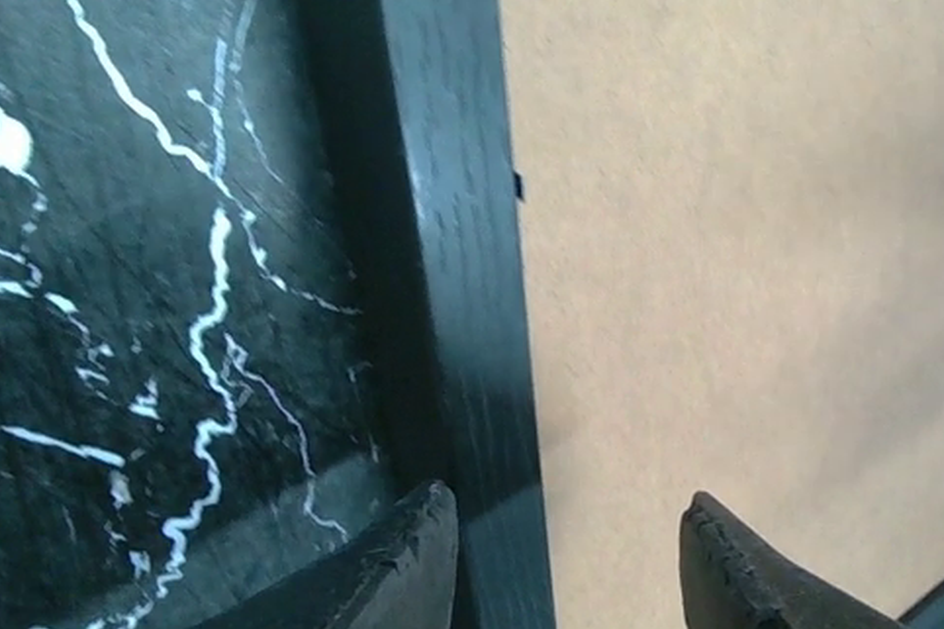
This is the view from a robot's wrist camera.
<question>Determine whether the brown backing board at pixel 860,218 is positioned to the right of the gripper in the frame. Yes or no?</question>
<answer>Yes</answer>
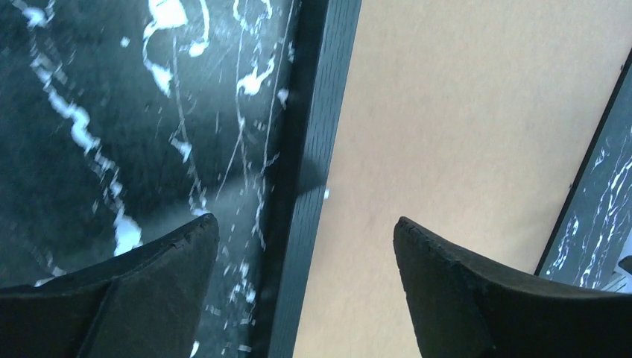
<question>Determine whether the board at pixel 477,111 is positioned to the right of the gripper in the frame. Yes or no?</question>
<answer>Yes</answer>
